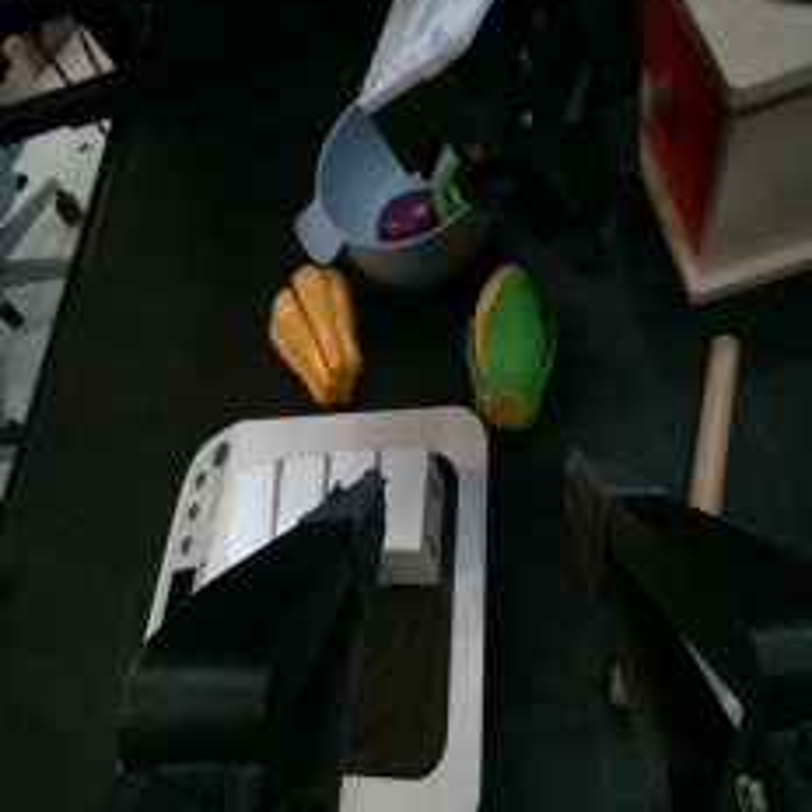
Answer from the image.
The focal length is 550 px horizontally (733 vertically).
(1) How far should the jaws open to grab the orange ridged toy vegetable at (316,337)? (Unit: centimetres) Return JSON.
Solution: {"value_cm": 4.5}
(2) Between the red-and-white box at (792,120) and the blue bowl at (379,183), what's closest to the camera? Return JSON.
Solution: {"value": "red-and-white box"}
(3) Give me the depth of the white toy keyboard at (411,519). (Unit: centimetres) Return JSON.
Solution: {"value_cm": 20.5}
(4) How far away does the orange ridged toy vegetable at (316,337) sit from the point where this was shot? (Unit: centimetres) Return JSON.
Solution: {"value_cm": 28.1}
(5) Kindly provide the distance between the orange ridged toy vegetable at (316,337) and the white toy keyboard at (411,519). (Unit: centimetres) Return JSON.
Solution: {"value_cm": 11.1}
